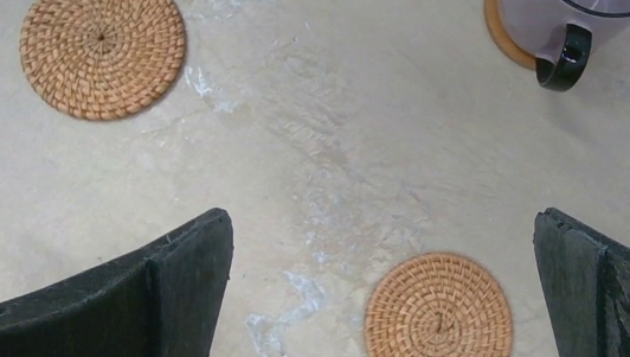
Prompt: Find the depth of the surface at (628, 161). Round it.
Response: Depth: 0.33 m.

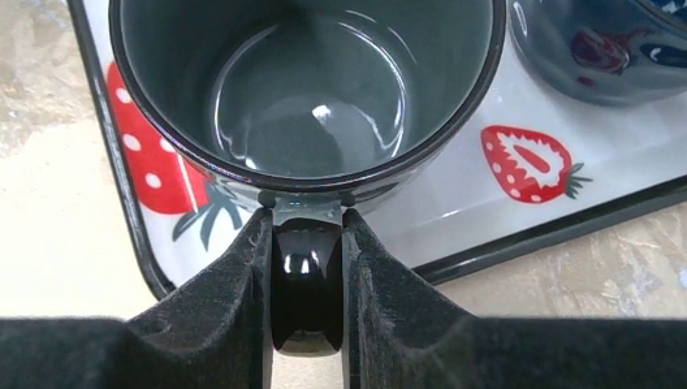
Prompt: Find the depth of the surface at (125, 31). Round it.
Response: Depth: 0.12 m.

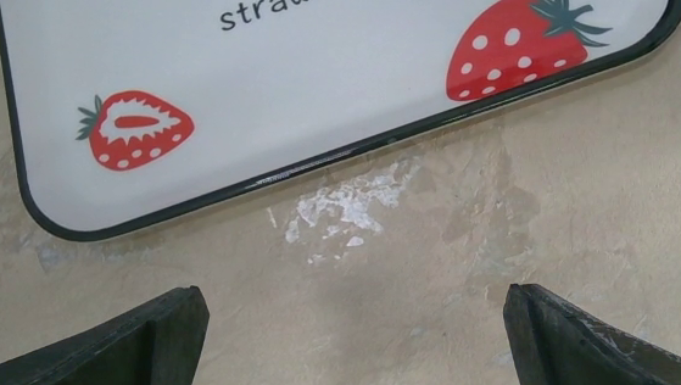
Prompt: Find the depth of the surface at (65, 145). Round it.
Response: Depth: 0.30 m.

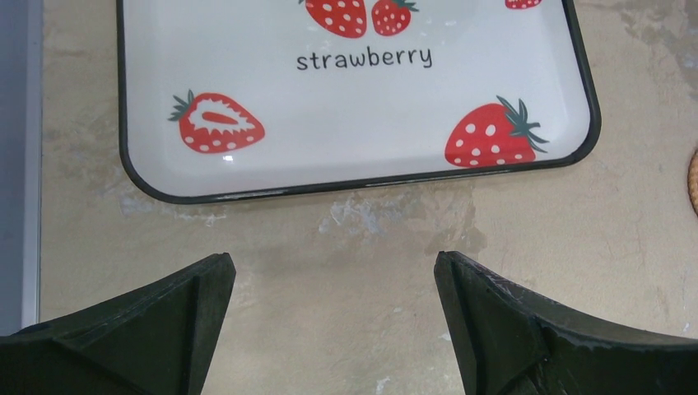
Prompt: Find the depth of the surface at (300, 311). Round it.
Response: Depth: 0.25 m.

